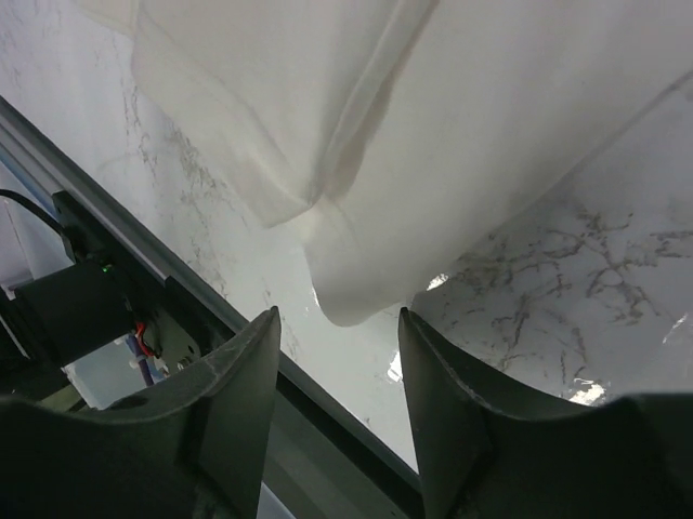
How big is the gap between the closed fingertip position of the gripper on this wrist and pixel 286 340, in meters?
0.07

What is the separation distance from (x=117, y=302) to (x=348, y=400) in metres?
0.20

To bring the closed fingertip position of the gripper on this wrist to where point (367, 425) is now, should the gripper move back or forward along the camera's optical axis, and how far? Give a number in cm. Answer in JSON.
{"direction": "forward", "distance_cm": 5.0}

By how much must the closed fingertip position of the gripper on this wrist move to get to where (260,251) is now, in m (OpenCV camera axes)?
(-0.037, -0.025, 0.047)

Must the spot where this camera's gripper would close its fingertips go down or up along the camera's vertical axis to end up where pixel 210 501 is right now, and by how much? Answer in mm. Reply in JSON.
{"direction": "down", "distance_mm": 21}

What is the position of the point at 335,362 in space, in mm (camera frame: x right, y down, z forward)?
(-4, 47, 195)

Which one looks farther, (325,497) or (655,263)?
(325,497)

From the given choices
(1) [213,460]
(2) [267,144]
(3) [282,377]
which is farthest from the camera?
(3) [282,377]

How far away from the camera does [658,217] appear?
0.294ft

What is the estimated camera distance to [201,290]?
0.26 meters

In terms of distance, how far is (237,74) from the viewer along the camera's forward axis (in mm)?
141

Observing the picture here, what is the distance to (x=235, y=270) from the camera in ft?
0.72

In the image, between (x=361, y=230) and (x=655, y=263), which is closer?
(x=655, y=263)

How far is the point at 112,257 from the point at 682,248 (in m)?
0.33

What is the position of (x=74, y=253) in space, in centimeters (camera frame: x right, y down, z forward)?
(-23.3, -0.6, 36.2)

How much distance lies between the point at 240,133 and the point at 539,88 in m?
0.10

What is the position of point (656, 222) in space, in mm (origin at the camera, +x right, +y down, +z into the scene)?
(67, -8, 90)

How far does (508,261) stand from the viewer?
0.383ft

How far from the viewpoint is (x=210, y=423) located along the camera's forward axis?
7.1 centimetres

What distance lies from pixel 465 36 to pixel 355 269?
85mm

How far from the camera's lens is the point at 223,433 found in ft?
0.26

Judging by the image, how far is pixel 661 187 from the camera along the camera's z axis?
0.09 m

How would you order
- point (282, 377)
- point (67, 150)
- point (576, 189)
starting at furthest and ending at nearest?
point (67, 150) > point (282, 377) > point (576, 189)

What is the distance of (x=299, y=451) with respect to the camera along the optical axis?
253 mm

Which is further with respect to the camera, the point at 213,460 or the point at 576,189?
the point at 576,189

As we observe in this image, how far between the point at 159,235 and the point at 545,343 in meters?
0.23

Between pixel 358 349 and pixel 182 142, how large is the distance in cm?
12.8
